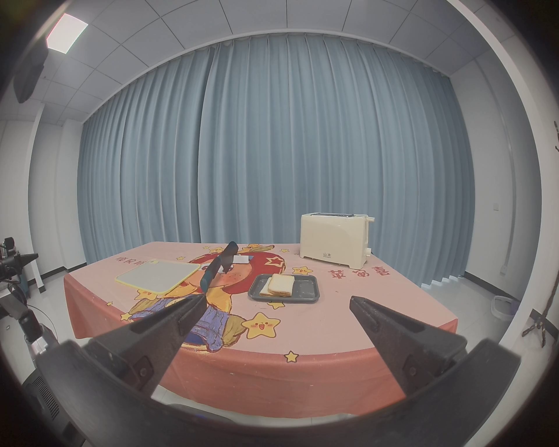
What's the toaster at pixel (334, 238)'s width (inches)? Round it. Digits only.
6
distance from the dark grey tray at pixel (305, 286) to the toaster at pixel (334, 238) (inches)? Round it. Digits only.
7
Work out which of the dark grey tray at pixel (305, 286) and the toaster at pixel (334, 238) is closer to the camera.
dark grey tray
